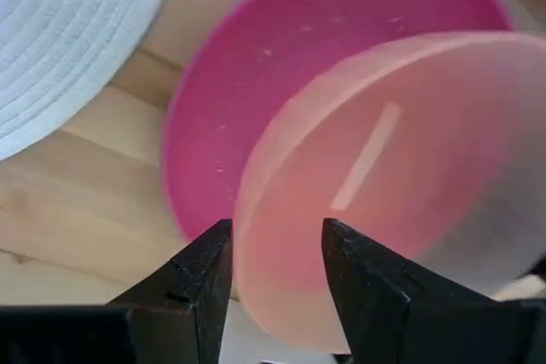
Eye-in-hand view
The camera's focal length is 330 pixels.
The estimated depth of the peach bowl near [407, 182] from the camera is 0.197m.
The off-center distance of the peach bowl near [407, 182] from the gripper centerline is 0.080m to the right.
